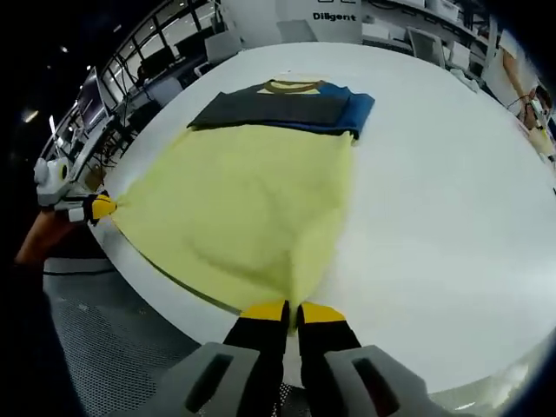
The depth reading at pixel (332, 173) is 190 millimetres.
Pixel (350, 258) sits 160 millimetres from the camera.
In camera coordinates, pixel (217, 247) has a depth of 164 millimetres.
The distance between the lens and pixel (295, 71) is 379 millimetres.
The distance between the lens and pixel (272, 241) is 155 millimetres.
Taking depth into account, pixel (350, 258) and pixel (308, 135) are 171 millimetres apart.
